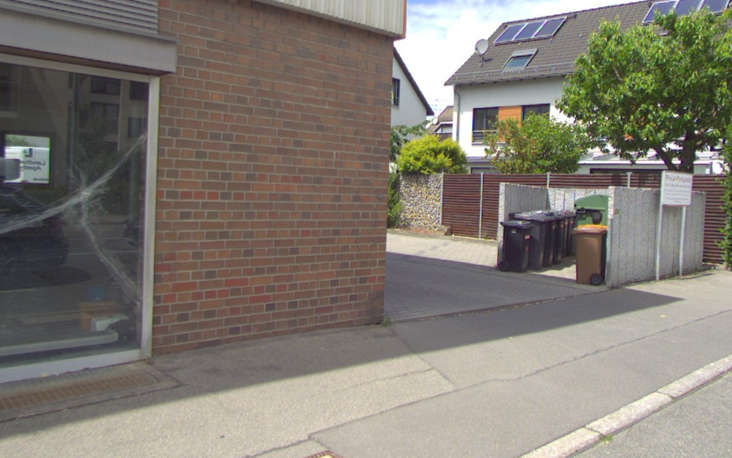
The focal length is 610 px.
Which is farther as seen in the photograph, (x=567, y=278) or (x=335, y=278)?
(x=567, y=278)

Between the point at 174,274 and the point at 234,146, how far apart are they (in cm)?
118

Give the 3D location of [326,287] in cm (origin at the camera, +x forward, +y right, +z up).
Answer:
(609, -40, -55)

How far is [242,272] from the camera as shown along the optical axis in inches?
215

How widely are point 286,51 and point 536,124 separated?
18195 mm

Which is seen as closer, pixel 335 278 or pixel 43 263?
pixel 335 278

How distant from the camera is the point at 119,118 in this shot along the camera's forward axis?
4624mm

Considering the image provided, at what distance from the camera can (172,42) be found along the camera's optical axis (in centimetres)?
451

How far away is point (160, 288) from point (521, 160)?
14377 millimetres

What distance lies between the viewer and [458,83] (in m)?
30.7

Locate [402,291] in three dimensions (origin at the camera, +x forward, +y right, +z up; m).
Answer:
(8.62, 0.49, -0.84)

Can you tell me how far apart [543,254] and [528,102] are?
18479mm

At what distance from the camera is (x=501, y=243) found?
38.6ft

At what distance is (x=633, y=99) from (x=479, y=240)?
5.27m

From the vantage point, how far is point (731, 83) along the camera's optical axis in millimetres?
13040

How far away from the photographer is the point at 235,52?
5.25 m

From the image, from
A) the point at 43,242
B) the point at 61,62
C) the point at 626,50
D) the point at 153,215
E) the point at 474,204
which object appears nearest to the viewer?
the point at 61,62

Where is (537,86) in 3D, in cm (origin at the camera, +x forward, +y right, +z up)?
(2821, 789, 635)

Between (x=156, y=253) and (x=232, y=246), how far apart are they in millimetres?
697

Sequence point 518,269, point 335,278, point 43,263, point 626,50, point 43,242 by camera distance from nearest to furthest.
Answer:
point 335,278 → point 43,263 → point 518,269 → point 43,242 → point 626,50

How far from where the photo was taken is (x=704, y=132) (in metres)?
15.0

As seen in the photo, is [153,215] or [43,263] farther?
[43,263]

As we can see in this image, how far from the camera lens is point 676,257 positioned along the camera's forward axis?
11.8m
